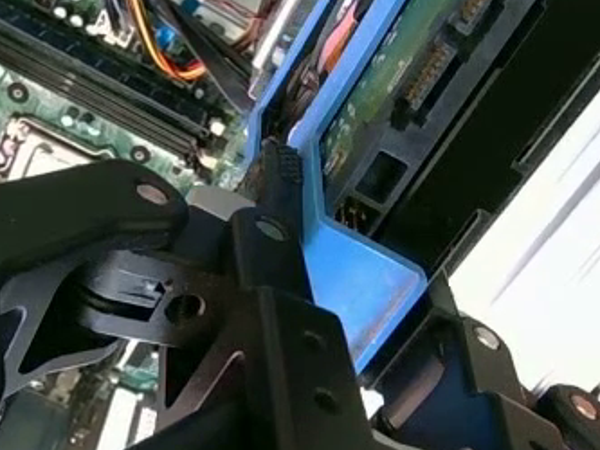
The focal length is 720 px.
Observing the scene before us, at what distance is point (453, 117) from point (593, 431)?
64mm

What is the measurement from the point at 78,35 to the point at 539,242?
0.309m

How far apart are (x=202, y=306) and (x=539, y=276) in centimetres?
41.0

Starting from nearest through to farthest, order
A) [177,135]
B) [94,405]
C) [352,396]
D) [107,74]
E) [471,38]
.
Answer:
[352,396] < [471,38] < [107,74] < [177,135] < [94,405]

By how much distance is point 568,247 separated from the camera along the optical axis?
0.472m

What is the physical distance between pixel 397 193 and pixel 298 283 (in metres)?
0.048

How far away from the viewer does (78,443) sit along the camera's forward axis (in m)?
0.431

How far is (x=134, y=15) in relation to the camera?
33.4 centimetres

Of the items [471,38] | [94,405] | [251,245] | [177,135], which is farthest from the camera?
[94,405]

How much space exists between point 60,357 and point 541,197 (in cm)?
39.9

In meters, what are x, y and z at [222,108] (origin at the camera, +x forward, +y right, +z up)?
(0.408, -0.044, 0.065)

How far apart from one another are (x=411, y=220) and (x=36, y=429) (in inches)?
13.87

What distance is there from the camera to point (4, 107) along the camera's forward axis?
0.406 m

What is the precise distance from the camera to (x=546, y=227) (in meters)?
0.465

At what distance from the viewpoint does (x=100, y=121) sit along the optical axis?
1.344 ft

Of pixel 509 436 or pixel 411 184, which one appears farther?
pixel 411 184

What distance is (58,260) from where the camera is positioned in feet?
0.301

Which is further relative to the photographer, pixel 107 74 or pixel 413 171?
pixel 107 74

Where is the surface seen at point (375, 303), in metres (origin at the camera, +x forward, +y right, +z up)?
(0.136, 0.014, -0.015)

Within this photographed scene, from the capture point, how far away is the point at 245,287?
101 mm

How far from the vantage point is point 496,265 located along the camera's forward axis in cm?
47.7

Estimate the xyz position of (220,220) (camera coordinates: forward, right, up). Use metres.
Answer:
(0.122, -0.014, 0.001)

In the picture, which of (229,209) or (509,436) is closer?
(509,436)
